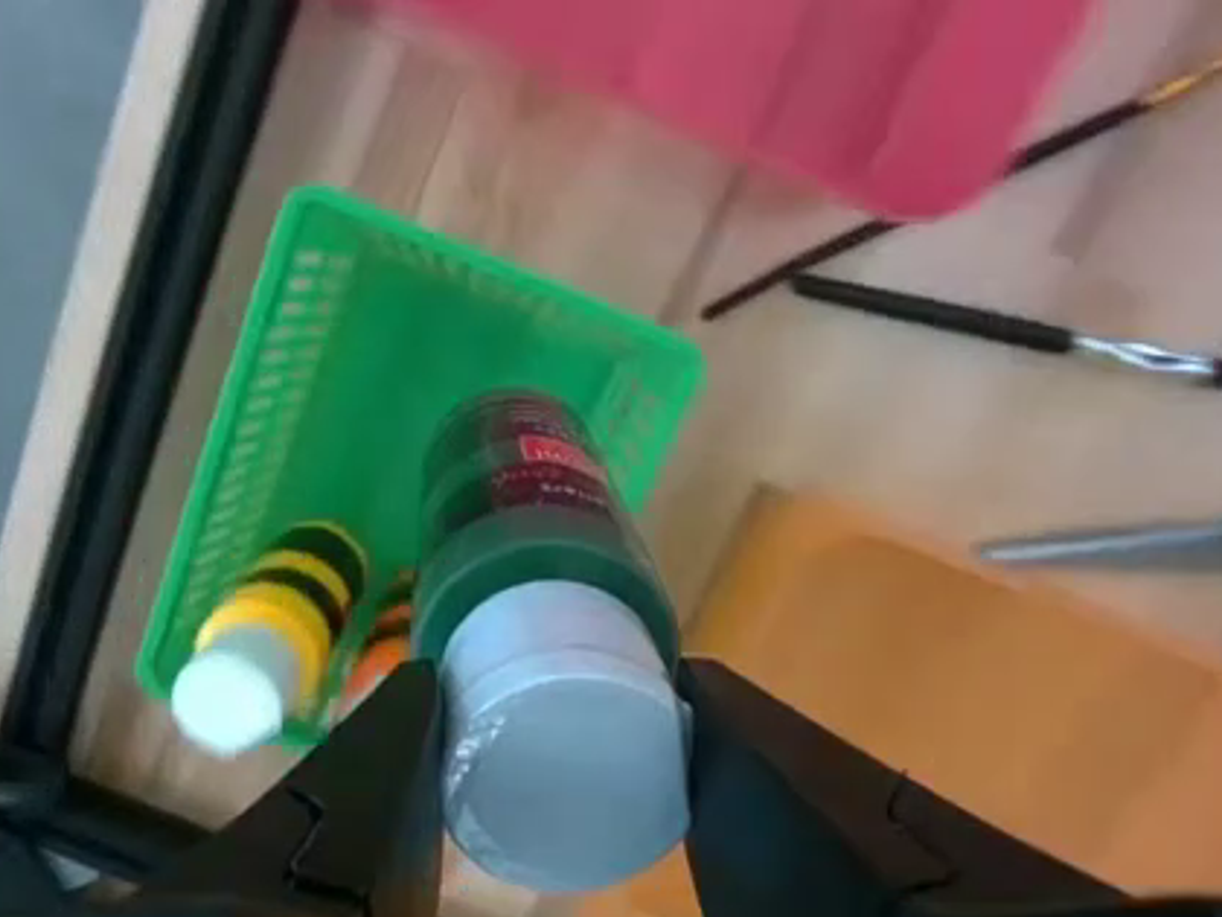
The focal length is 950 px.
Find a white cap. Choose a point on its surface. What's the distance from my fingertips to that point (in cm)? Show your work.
Where the fingertips would meet: pixel (564, 698), depth ~ 11.0 cm
White cap: pixel (240, 679), depth ~ 22.2 cm
Forward = object depth - fingertip depth = 22.2 - 11.0 = 11.2 cm
Right of the fingertips ~ -6.6 cm
Down from the fingertips ~ 1.5 cm
Distance = sqrt(forward**2 + right**2 + down**2) = sqrt(11.2**2 + (-6.6)**2 + 1.5**2) = 13.1 cm
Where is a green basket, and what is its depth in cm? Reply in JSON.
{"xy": [400, 324], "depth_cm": 29.2}
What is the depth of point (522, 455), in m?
0.138
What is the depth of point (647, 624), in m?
0.110
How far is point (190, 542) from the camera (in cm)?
25.9
